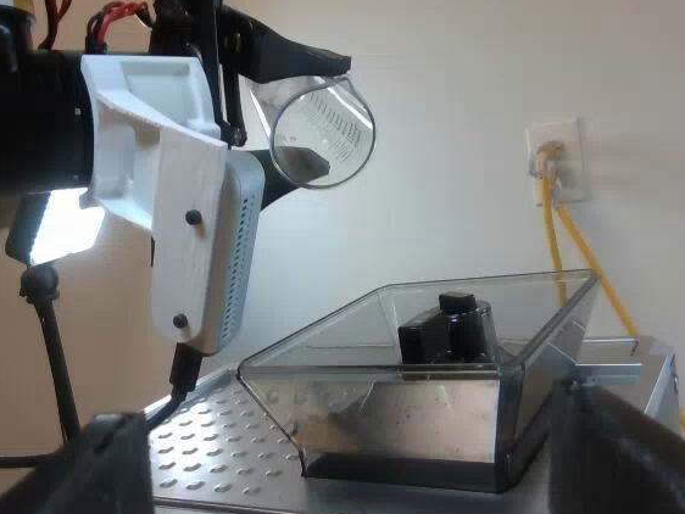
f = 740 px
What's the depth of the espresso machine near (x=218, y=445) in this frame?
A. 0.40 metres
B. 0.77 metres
A
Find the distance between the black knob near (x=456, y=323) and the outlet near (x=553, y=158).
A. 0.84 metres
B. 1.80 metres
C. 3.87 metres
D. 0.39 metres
A
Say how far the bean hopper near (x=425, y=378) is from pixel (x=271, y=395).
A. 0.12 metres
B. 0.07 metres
B
